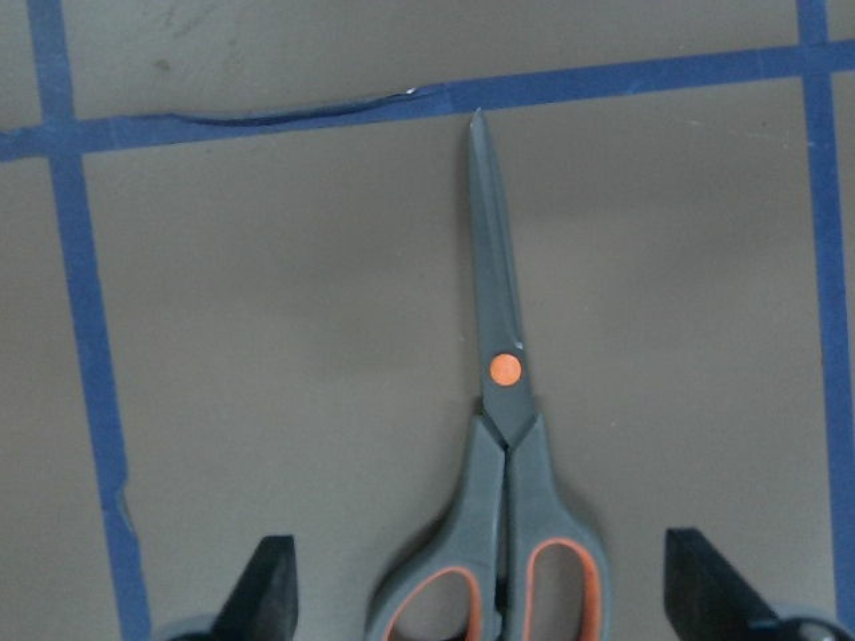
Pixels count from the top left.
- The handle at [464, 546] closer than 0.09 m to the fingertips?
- Yes
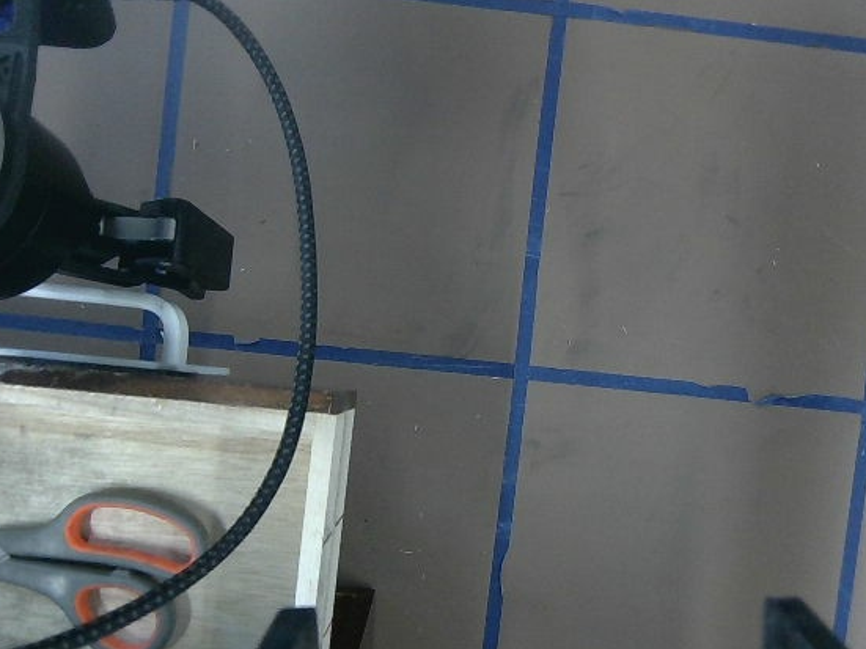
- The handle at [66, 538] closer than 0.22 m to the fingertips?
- No
